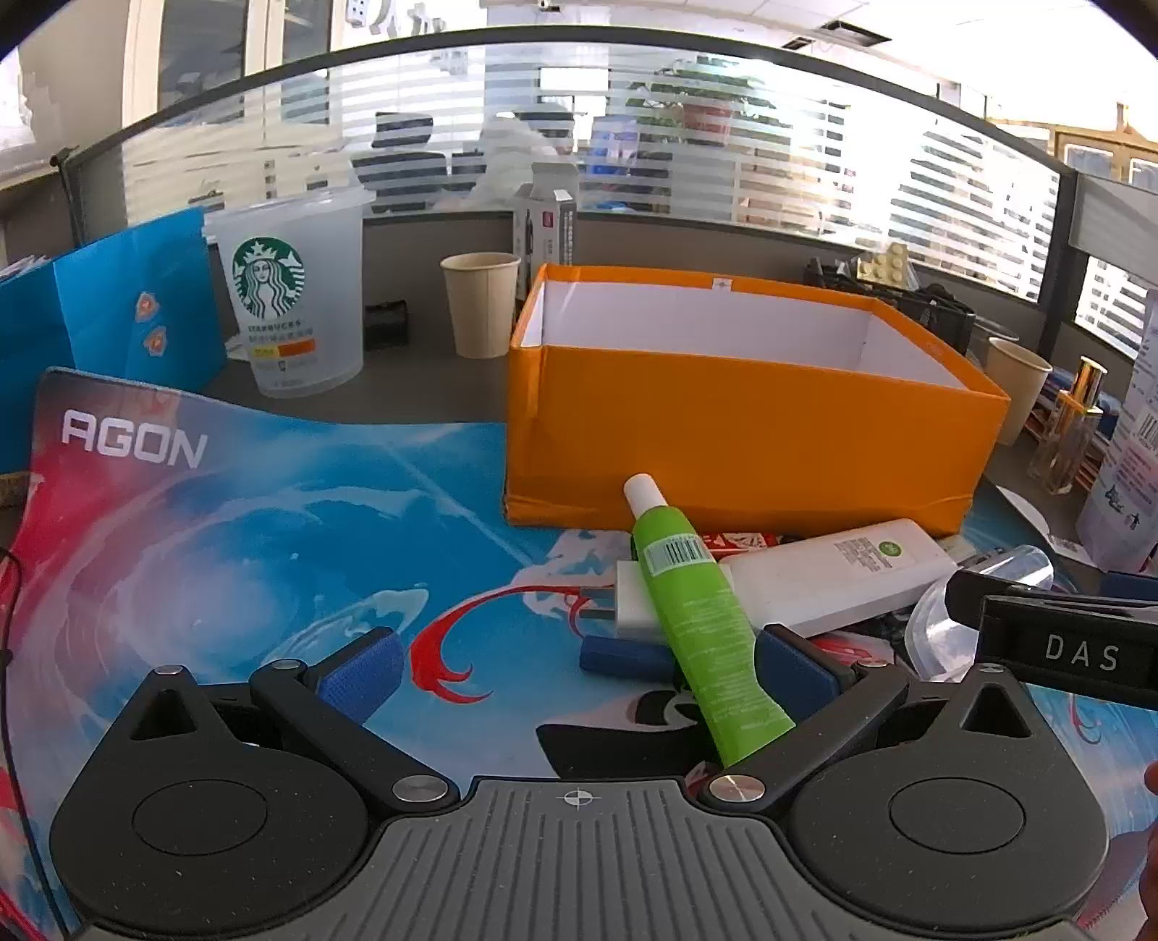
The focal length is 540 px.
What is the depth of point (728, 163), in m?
0.479
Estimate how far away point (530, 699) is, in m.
0.204
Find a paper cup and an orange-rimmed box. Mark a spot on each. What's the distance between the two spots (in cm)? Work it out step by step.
Paper cup: pixel (480, 279), depth ~ 44.2 cm
Orange-rimmed box: pixel (774, 406), depth ~ 24.8 cm
Gap across the image ~ 23.5 cm
Depth gap = 44.2 - 24.8 = 19.4 cm
Distance = sqrt(gap across the image**2 + depth gap**2) = sqrt(23.5**2 + 19.4**2) = 30.5 cm
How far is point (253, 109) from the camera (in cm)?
43.1
